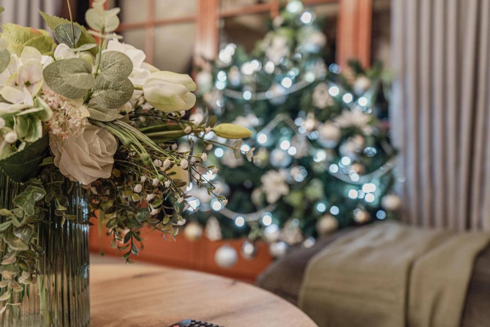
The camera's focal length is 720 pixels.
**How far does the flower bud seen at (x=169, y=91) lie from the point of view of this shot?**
approximately 33.1 inches

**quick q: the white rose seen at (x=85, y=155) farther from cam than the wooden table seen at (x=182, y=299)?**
no

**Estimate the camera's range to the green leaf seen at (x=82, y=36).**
approximately 34.0 inches

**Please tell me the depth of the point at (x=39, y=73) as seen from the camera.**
approximately 31.8 inches

